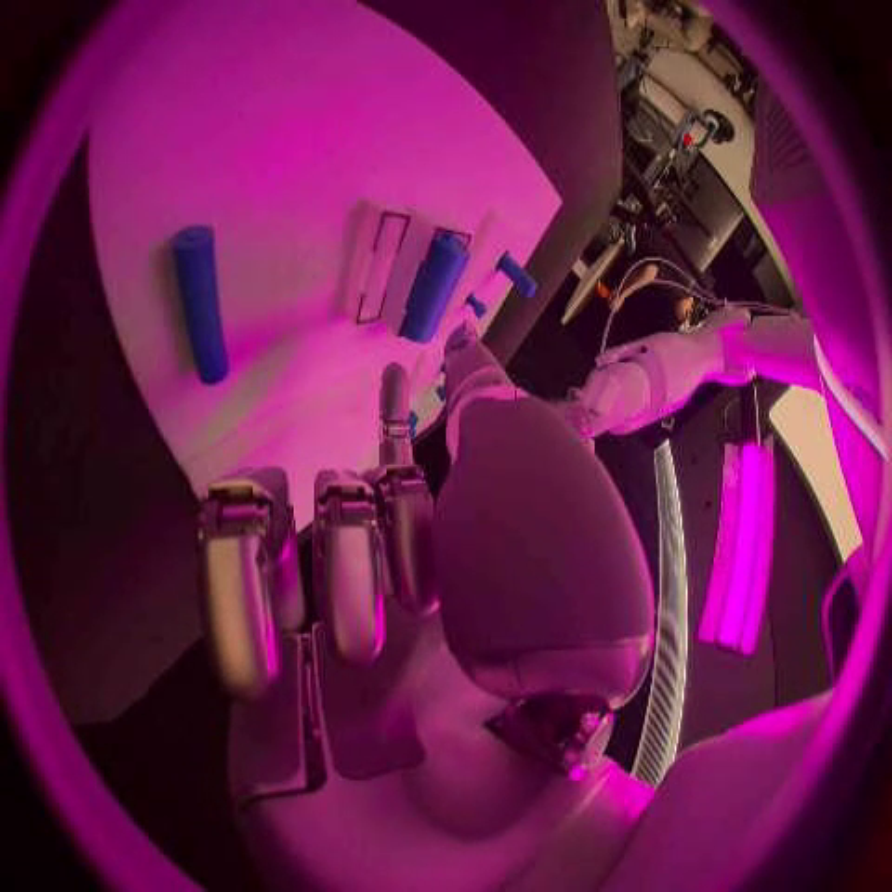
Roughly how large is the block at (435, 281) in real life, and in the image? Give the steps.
Real span ≈ 6.5 cm
Edge pixels: (409, 339), (457, 233)
Span in the image = √((457 − 409)² + (339 − 233)²) = 116 px
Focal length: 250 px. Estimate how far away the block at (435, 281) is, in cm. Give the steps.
Distance from the camera = focal length × real span ÷ span in the image = 250 × 6.5 ÷ 116 = 14.0 cm
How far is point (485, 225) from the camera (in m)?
0.18
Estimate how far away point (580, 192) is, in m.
0.26
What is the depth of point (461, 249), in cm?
13.3
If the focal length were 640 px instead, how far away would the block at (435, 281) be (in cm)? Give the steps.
Distance from the camera = focal length × real span ÷ span in the image = 640 × 6.5 ÷ 116 = 35.9 cm
